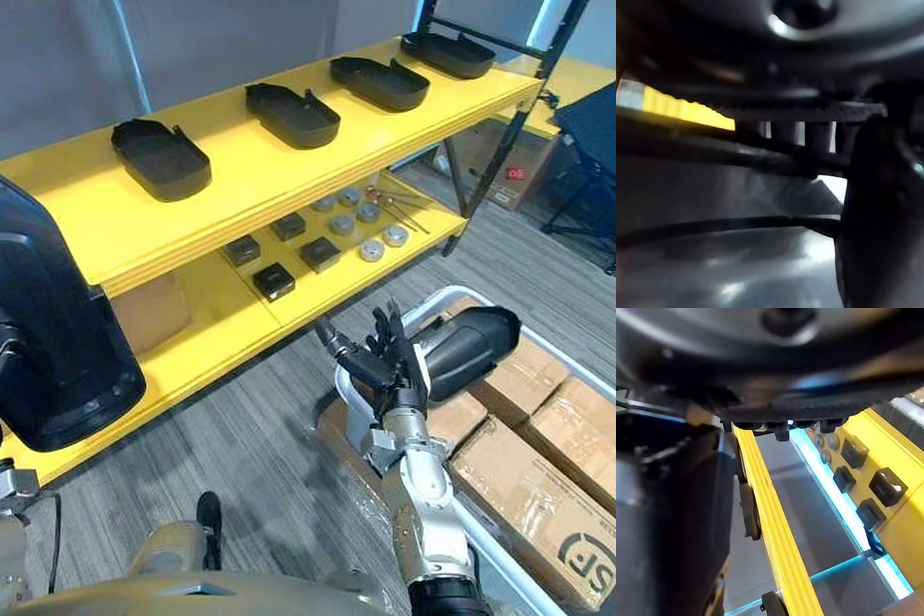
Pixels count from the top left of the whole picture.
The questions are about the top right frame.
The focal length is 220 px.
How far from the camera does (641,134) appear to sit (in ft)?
0.313

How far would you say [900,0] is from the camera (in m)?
0.037

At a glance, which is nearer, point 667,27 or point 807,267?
point 667,27

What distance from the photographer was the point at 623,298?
0.126 meters

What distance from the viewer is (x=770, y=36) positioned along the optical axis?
0.146ft

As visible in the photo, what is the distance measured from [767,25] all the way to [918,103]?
0.120ft

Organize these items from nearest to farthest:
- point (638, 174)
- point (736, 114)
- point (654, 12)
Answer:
point (654, 12) → point (736, 114) → point (638, 174)

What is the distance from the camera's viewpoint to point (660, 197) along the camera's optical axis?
0.352 ft

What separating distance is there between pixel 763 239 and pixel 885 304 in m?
0.068

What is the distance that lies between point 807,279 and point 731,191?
0.211 ft

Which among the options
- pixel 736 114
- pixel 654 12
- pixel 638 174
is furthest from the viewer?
pixel 638 174

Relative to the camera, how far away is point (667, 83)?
6.0cm

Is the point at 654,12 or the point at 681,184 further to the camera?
the point at 681,184

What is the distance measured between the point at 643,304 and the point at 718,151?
0.327 ft

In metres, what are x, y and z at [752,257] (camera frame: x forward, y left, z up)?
(0.115, 0.009, -0.055)

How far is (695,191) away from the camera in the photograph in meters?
0.107

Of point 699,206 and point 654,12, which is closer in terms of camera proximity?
point 654,12

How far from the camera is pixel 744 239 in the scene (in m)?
0.116

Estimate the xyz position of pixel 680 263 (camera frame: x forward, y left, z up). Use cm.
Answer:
(11.7, 4.5, -5.6)

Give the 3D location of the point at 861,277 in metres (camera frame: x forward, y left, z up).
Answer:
(0.063, -0.028, -0.039)

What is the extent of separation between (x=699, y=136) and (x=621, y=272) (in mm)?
89

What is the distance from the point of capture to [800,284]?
11.5 cm

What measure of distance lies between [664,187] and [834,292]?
10.4 cm
